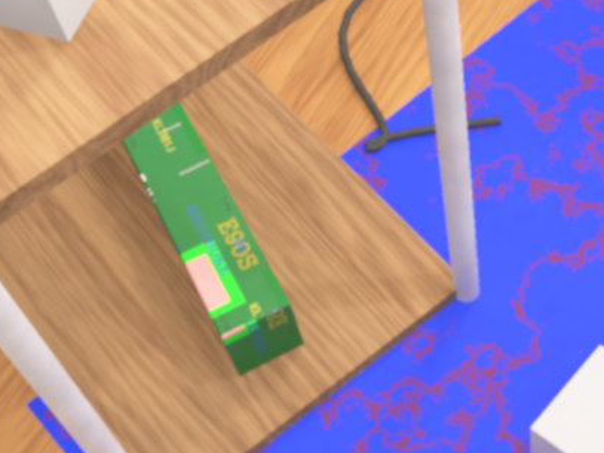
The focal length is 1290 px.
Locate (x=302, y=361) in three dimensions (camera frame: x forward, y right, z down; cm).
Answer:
(66.2, 0.0, 7.0)

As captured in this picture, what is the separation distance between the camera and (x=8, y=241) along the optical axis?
730 millimetres

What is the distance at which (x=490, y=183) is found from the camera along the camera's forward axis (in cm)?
71.3

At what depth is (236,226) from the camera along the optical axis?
25.82 inches

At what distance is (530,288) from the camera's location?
675mm

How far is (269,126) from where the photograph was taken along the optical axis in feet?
2.439

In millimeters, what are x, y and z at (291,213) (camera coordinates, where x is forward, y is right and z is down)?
(711, -6, -7)

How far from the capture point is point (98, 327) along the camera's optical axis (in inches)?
27.23

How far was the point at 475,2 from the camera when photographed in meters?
0.783

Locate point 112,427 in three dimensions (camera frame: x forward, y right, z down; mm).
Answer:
(660, -97, 103)

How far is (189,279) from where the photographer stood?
27.50 inches

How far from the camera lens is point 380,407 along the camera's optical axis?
65.3cm
